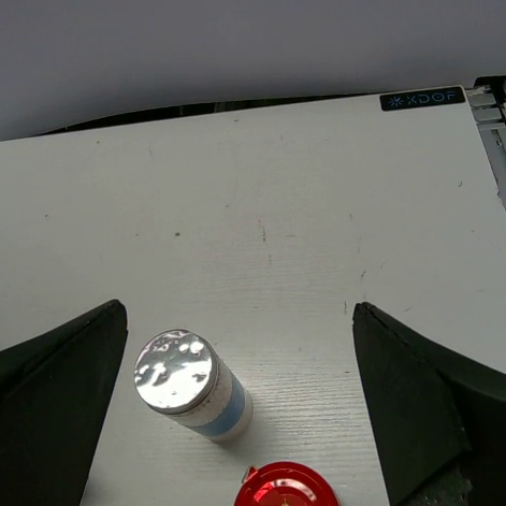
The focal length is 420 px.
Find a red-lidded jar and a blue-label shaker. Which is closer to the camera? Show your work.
Red-lidded jar: pixel (285, 494), depth ≈ 24.7 cm
Blue-label shaker: pixel (191, 387), depth ≈ 28.1 cm
Compare the depths: 24.7 < 28.1
Answer: red-lidded jar
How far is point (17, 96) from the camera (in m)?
0.657
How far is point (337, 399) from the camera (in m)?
0.402
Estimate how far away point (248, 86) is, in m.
0.644
